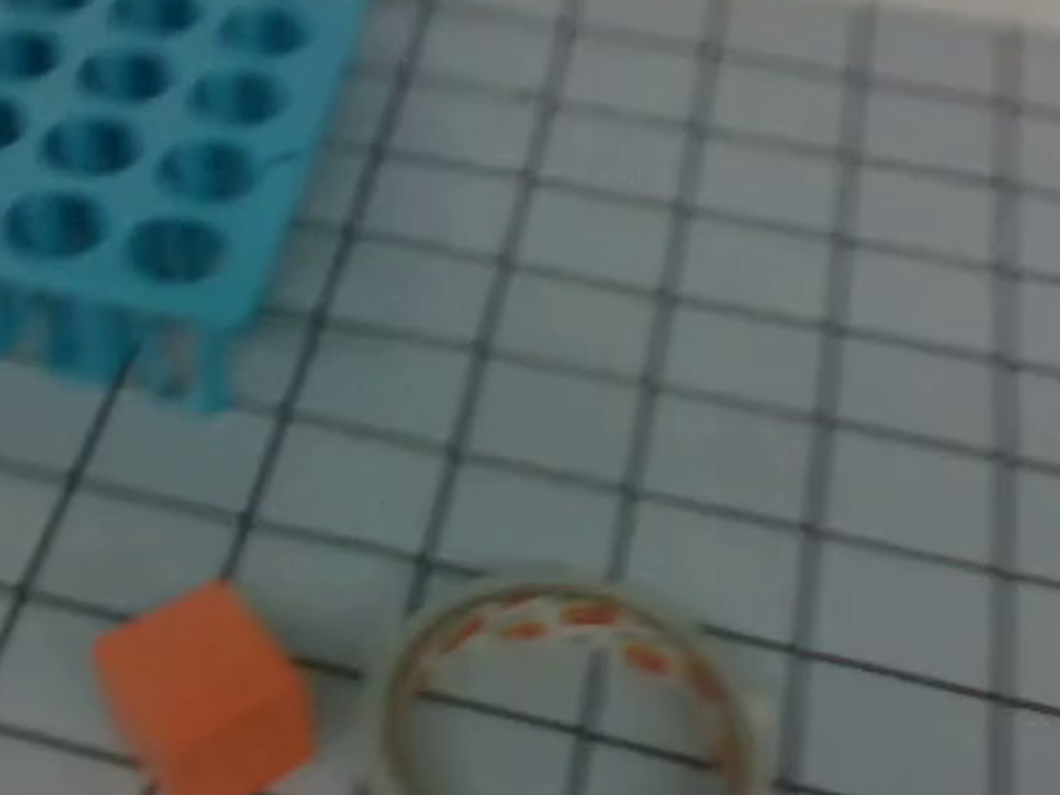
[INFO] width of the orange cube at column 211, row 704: 40 millimeters
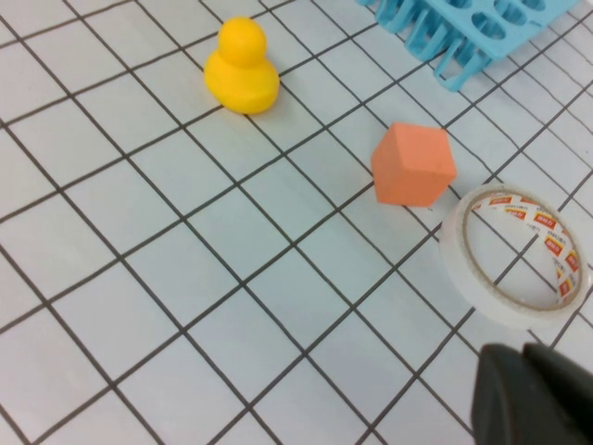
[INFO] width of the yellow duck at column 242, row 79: 39 millimeters
